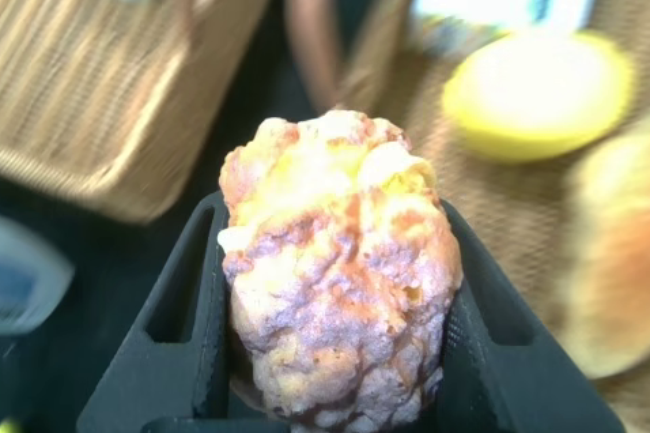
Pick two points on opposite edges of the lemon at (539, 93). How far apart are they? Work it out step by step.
Real span ≈ 6.0 cm
Opposite edges: (539, 31), (539, 158)
Apparent span = 158 - 31 = 127 px
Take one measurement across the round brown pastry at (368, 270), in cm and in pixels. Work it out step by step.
Real span ≈ 4.3 cm
Opposite edges: (232, 291), (458, 257)
Apparent span = √((458 - 232)² + (291 - 257)²) = 229 px
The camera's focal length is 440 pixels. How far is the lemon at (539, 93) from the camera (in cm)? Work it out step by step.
Depth = focal length · real span / apparent span = 440 · 6.0 / 127 = 20.8 cm
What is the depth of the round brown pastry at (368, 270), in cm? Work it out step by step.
Depth = focal length · real span / apparent span = 440 · 4.3 / 229 = 8.3 cm
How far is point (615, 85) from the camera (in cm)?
19.6
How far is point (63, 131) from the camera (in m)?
0.30
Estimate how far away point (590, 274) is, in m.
0.19
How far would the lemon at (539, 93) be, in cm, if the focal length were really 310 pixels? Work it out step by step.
Depth = focal length · real span / apparent span = 310 · 6.0 / 127 = 14.6 cm
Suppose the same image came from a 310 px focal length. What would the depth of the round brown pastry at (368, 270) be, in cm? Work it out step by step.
Depth = focal length · real span / apparent span = 310 · 4.3 / 229 = 5.8 cm
